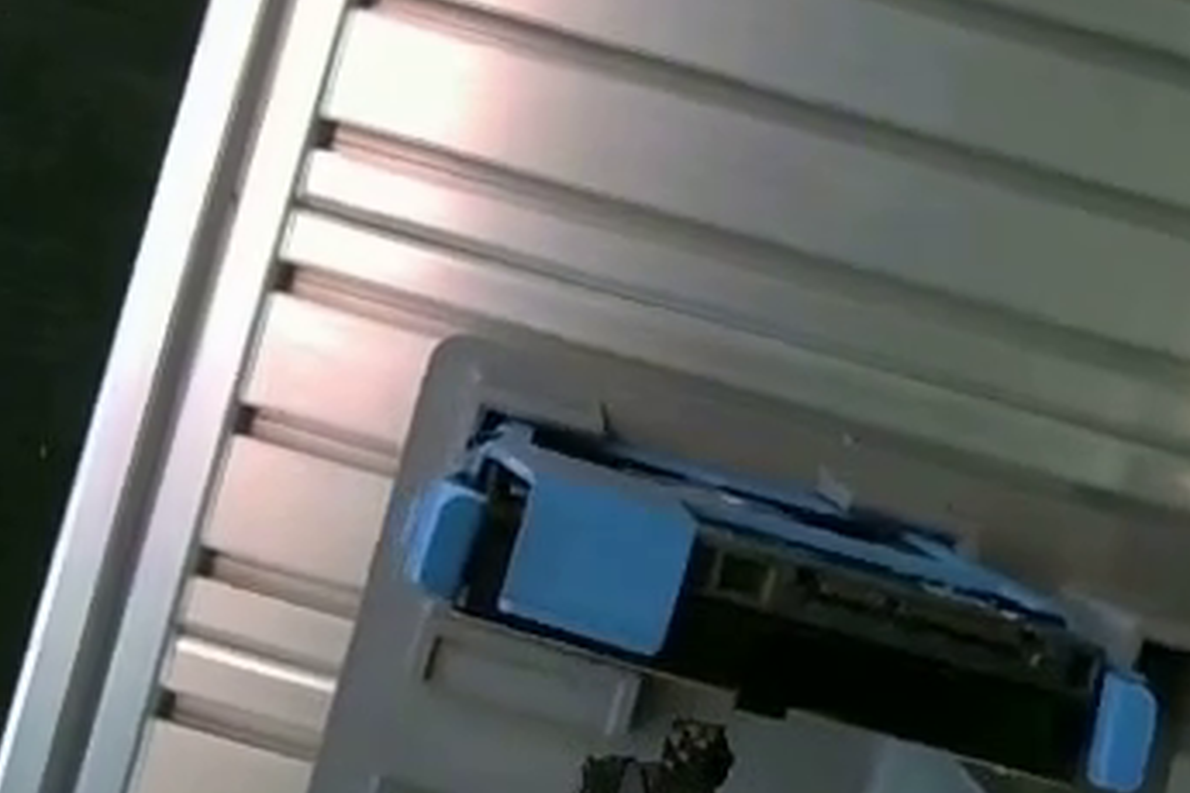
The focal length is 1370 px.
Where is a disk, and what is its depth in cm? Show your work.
Position in the image: (788, 601)
Opposite edges: (425, 497), (1157, 721)
Size in pixels = √((1157 - 425)² + (721 - 497)²) = 766 px
Actual size ≈ 11.4 cm
Depth = focal length × actual size / size in pixels = 1370 × 11.4 / 766 = 20.4 cm
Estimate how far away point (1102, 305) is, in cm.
36.6
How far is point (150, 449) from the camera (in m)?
0.370
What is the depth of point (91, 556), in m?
0.365
